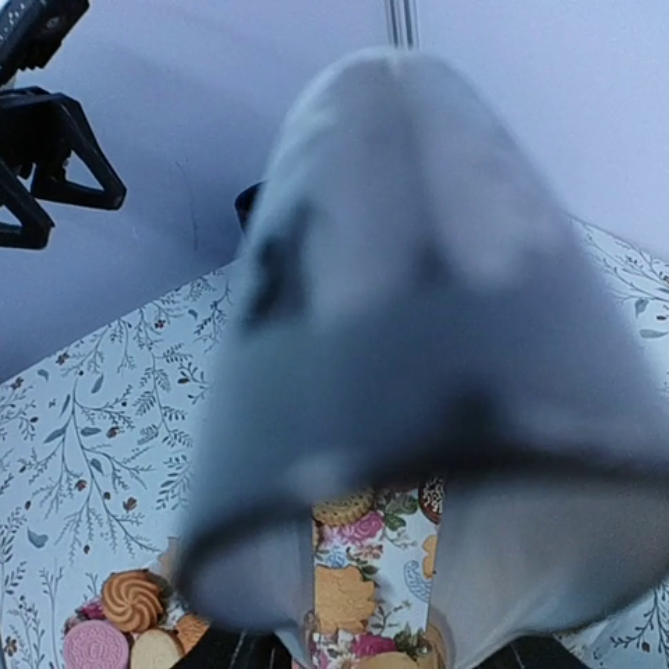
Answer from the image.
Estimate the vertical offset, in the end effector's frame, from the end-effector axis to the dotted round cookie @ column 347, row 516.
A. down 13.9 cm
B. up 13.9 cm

A

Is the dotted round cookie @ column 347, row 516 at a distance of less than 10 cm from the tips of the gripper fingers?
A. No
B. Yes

A

